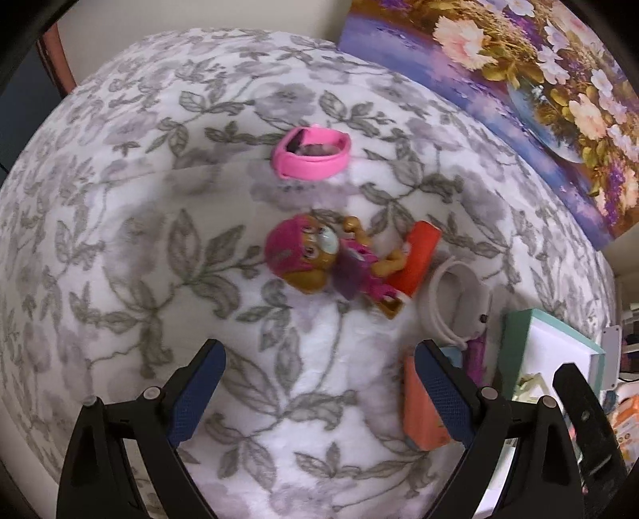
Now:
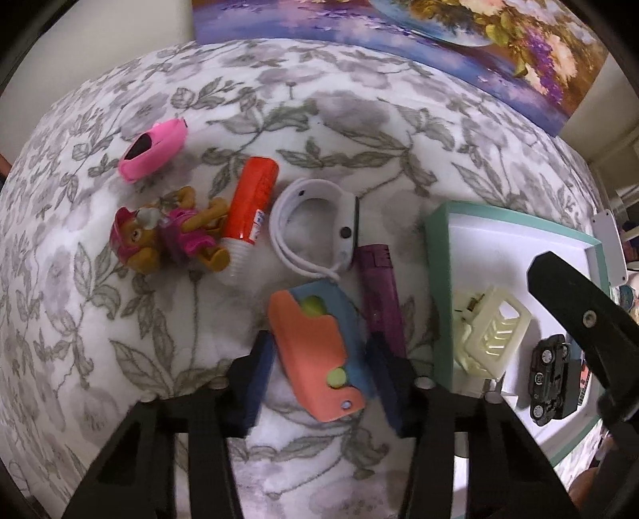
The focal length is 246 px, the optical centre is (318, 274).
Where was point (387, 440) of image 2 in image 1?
[438, 469]
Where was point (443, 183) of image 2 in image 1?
[523, 284]
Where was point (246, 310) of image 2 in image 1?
[382, 352]
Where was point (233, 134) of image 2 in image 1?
[395, 180]
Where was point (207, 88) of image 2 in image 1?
[359, 108]
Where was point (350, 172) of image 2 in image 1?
[473, 257]
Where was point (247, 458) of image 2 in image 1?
[333, 475]
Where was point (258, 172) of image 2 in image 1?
[430, 241]
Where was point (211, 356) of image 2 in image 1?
[339, 385]
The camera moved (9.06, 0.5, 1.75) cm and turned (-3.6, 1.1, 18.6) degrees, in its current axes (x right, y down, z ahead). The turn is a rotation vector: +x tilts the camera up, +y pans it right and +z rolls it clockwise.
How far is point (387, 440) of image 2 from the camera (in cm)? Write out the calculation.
In image 1: (438, 469)
Lens distortion: too large to triangulate
Depth by eye ≈ 12.0 cm
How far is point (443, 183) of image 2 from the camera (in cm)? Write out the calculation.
In image 1: (523, 284)
Lens distortion: too large to triangulate
Depth by eye ≈ 16.1 cm
